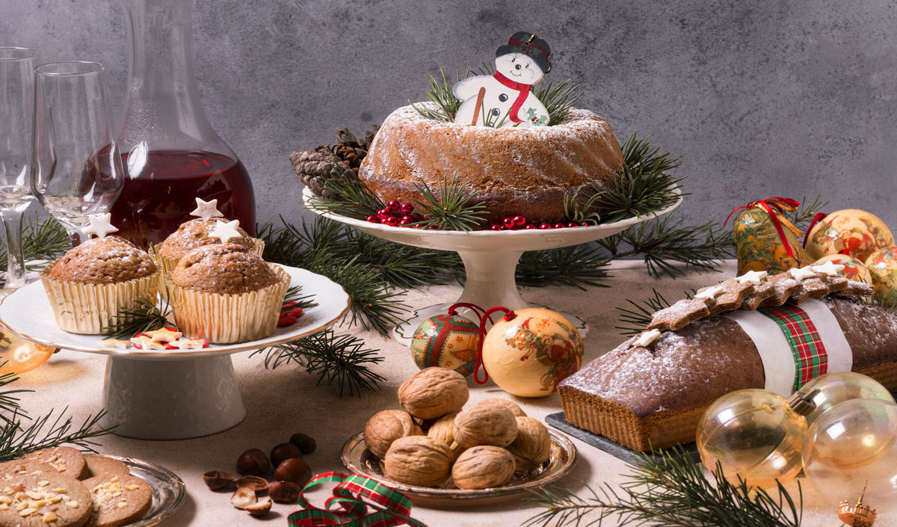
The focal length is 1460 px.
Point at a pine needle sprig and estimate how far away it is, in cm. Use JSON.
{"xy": [330, 360], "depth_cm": 110.8}
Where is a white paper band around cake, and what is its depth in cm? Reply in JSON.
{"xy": [784, 350], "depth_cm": 99.2}
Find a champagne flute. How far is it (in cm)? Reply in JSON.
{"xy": [75, 144], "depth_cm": 105.2}
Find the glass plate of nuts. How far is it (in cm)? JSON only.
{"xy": [449, 489], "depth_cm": 90.9}
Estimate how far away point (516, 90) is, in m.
1.156
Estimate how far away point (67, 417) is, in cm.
103.5
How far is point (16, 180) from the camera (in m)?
1.128
